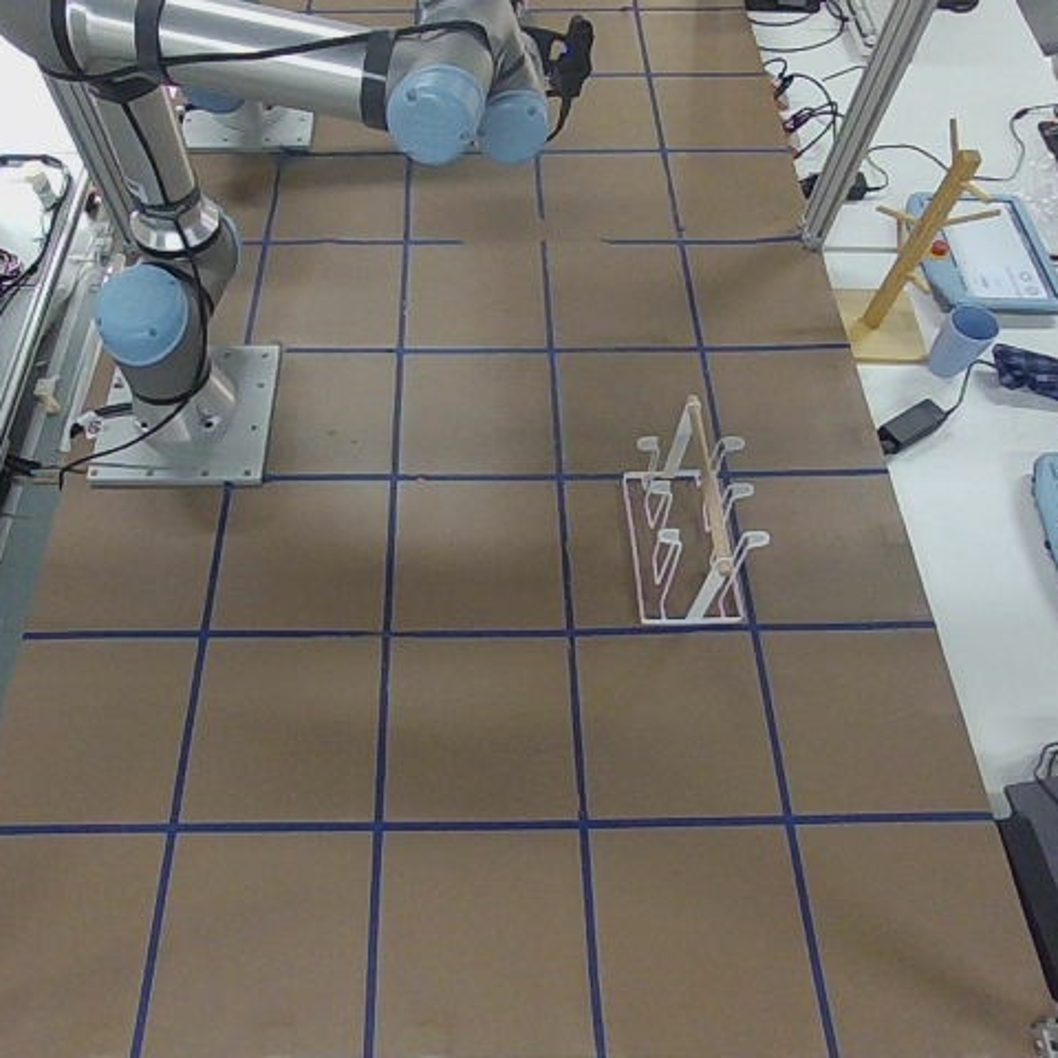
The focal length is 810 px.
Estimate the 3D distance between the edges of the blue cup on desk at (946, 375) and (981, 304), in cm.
12.2
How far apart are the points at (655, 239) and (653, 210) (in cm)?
7.1
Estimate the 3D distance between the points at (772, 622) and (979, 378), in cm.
65.4
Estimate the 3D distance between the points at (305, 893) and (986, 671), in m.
0.934
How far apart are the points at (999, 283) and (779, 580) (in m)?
0.777
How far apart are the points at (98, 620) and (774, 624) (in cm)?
88.8
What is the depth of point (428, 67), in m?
0.671
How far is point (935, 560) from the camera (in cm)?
119.2
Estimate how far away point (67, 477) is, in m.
1.185
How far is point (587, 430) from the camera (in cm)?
121.9
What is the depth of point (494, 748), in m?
0.988
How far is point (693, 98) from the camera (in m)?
1.623
